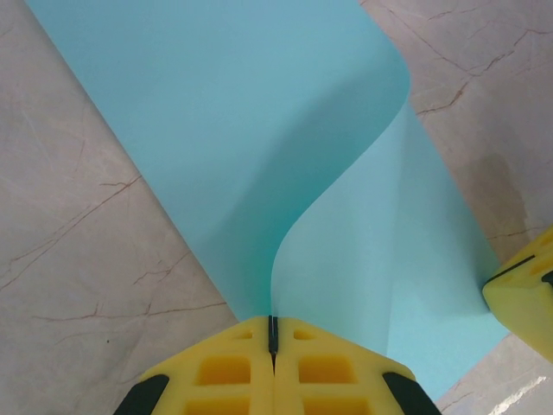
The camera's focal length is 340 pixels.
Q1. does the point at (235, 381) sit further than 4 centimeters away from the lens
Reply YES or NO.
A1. YES.

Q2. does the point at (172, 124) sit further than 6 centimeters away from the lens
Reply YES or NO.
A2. YES.

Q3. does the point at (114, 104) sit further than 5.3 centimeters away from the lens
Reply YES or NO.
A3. YES.

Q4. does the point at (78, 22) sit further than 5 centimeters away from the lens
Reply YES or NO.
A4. YES.

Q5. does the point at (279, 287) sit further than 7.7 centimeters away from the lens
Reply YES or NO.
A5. YES.

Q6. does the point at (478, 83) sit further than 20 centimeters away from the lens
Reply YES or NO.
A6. NO.

